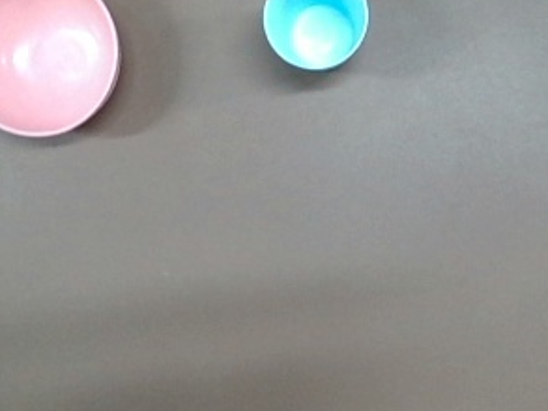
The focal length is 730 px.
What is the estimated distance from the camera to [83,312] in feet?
2.127

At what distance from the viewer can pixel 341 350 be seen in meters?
0.618

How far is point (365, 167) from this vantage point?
60.8cm

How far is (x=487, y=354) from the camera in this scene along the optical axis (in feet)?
1.972

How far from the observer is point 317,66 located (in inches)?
22.93

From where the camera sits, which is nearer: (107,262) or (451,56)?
(451,56)

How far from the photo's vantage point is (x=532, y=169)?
58.9 cm

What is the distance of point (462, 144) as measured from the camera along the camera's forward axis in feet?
1.956

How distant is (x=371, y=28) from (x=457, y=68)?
0.259 ft

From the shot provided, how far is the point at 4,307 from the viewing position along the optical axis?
2.159 feet

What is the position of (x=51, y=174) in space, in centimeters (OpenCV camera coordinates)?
(-19.2, -2.7, 64.6)

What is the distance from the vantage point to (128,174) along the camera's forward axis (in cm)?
63.7

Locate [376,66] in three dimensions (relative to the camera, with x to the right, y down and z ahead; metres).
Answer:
(0.087, -0.117, 0.603)

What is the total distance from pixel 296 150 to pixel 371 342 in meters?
0.176

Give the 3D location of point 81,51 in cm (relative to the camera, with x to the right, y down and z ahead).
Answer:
(-16.1, -13.0, 62.7)

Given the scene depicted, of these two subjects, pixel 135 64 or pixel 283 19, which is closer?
pixel 283 19

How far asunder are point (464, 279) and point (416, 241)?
52mm

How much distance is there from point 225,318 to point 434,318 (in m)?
0.180

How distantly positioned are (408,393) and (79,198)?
13.01 inches

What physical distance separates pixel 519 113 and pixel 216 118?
0.255 meters
